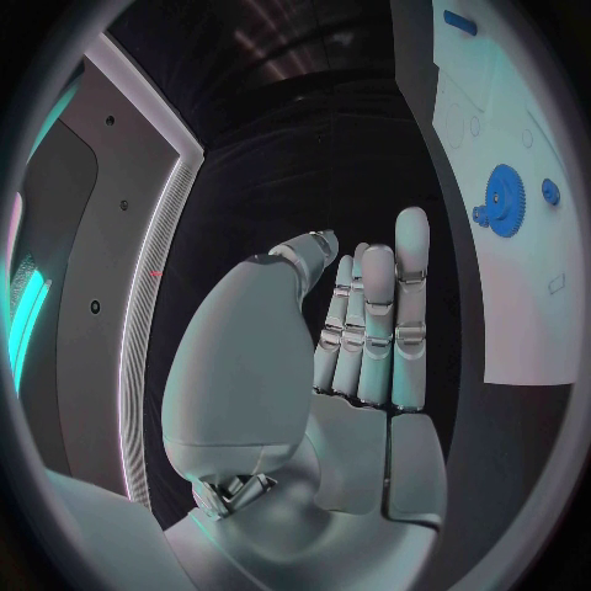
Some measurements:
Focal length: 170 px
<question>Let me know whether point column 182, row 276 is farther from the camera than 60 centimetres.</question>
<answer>yes</answer>
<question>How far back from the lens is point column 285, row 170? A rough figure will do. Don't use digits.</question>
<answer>seventy-nine centimetres</answer>
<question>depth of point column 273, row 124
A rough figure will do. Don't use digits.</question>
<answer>ninety-two centimetres</answer>
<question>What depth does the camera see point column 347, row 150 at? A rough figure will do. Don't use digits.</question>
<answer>sixty-seven centimetres</answer>
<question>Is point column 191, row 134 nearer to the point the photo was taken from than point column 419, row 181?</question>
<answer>no</answer>
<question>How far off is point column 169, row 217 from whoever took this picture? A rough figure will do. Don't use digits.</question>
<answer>one hundred ten centimetres</answer>
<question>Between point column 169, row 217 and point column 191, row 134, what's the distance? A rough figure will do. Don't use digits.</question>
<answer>seventy-two centimetres</answer>
